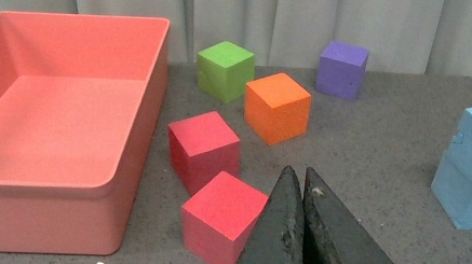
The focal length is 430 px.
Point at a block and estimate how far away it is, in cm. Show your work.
Location: (277, 101)
Edges: (267, 77), (288, 138)
Span in pixels = √((288 - 267)² + (138 - 77)²) = 65 px
Real span ≈ 8.4 cm
Distance = focal length · real span / span in pixels = 430 · 8.4 / 65 = 55.6 cm
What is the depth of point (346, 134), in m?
0.58
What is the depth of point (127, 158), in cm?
39.8
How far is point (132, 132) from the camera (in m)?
0.41
